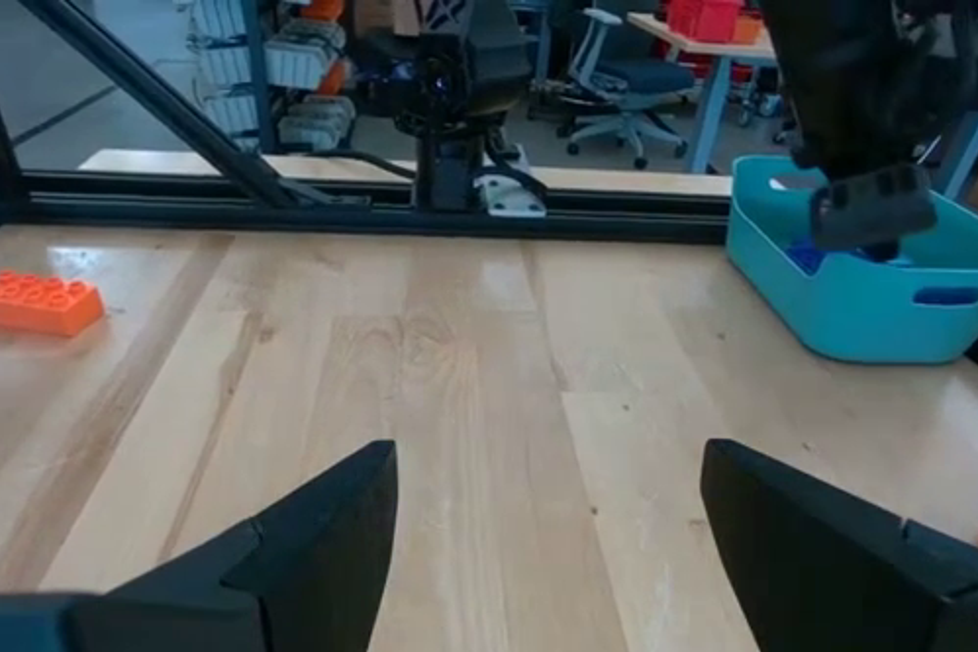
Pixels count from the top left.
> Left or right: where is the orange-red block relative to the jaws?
In this image, the orange-red block sits on the gripper's left.
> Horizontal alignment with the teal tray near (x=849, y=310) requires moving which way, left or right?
Relative to my fingers, the teal tray is on my right.
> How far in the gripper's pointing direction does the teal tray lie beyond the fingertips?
The forward offset of the teal tray from the gripper's fingertips along the gripper's axis is 279 mm.
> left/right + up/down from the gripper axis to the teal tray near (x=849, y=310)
Aligning the claw with the teal tray near (x=849, y=310) in the gripper's own frame takes 211 mm to the right and 56 mm down.
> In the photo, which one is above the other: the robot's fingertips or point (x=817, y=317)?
In the photo, point (x=817, y=317) is above the robot's fingertips.
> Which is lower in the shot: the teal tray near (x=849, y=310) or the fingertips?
In the shot, the fingertips appear lower than the teal tray near (x=849, y=310).
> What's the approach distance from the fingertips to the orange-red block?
Along the tool axis, the orange-red block sits beyond the tool tip by 264 mm.
